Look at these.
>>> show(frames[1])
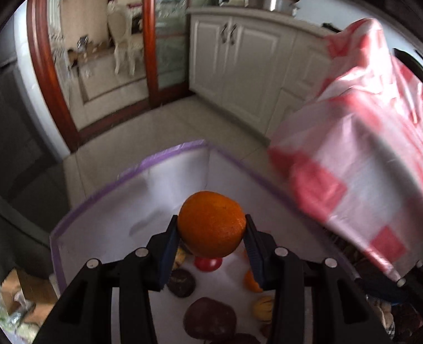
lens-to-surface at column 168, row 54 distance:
44 inches
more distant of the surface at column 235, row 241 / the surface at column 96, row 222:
the surface at column 96, row 222
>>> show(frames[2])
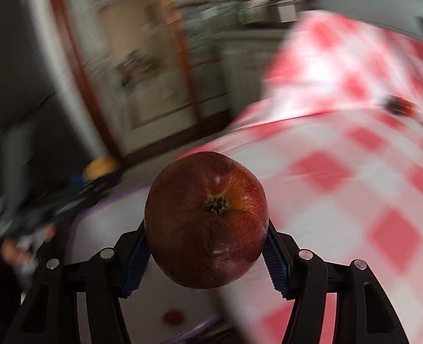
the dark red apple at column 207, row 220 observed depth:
3 inches
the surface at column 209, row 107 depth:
64 inches
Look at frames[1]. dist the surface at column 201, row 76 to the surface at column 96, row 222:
49 inches
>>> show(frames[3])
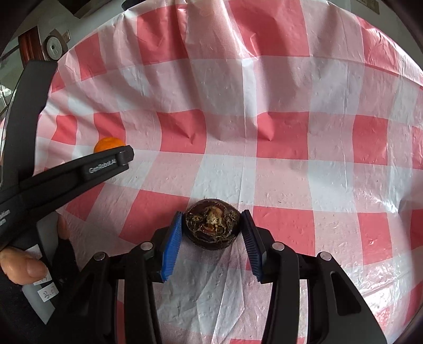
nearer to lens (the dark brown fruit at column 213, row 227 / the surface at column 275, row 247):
the surface at column 275, row 247
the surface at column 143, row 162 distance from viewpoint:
7 inches
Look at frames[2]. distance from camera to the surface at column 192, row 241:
3 inches
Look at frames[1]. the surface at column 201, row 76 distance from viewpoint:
45 inches
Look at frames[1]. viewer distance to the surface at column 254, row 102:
36 inches
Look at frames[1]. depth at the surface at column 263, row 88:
32 inches
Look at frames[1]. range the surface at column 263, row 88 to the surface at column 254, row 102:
5 inches
